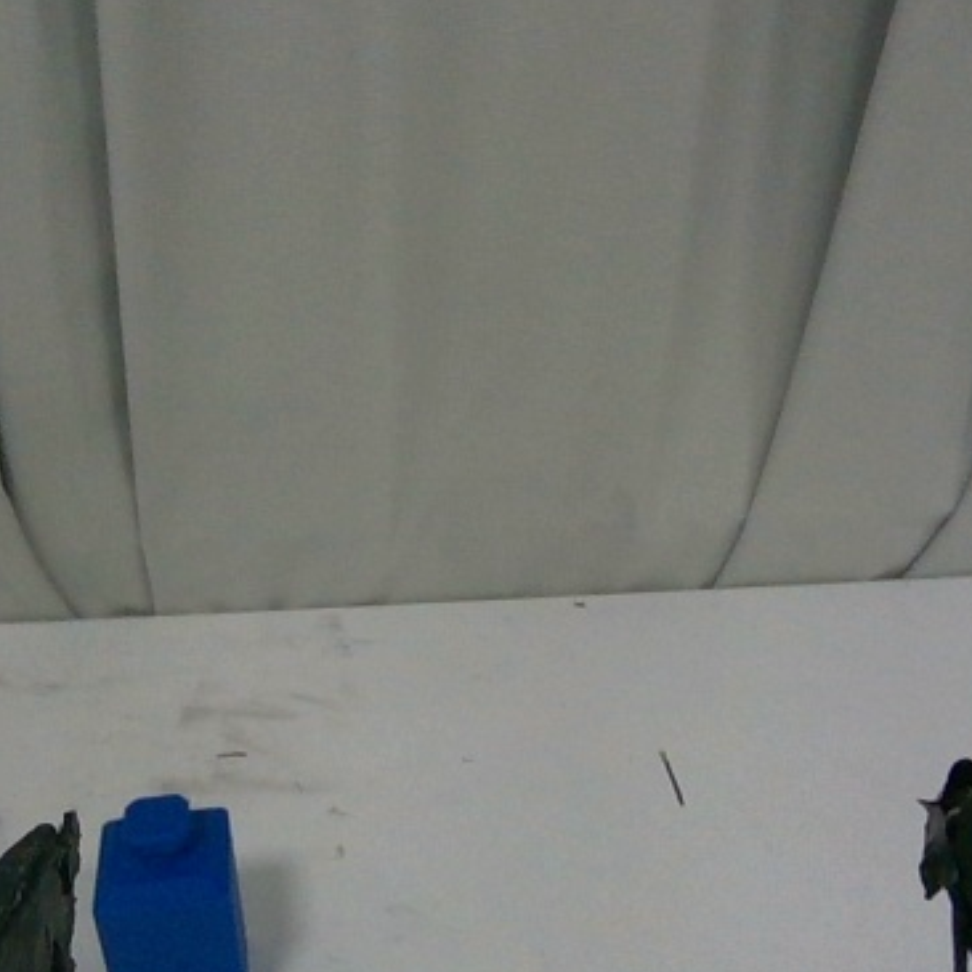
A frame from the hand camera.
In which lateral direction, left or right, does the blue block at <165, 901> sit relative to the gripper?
left
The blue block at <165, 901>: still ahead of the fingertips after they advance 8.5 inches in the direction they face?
No
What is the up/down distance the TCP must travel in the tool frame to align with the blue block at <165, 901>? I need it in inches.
down by 7.4
